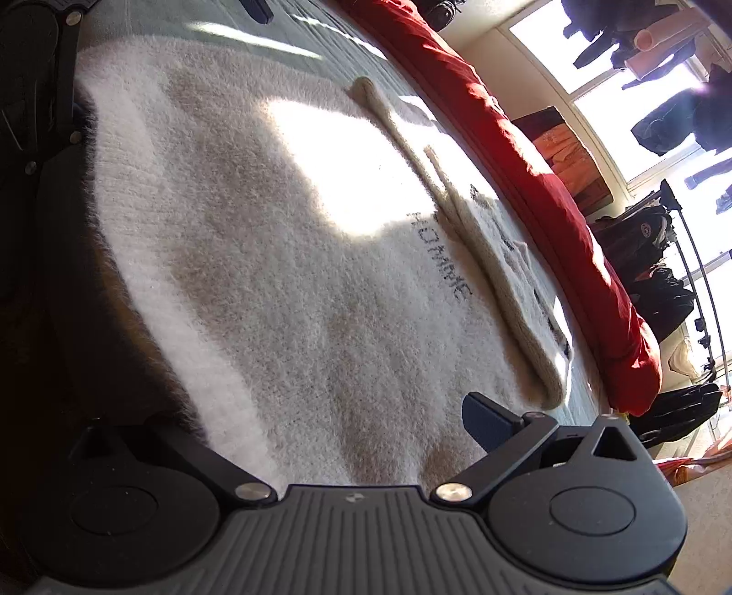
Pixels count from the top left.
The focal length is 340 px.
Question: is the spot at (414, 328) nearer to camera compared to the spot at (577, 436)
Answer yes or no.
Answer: no

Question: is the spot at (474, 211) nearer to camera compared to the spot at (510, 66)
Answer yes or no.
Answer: yes

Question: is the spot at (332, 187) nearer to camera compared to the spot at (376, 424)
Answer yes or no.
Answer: no

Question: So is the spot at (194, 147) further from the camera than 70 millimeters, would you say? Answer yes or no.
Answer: yes

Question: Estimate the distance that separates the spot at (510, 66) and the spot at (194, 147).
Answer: ~2730 millimeters

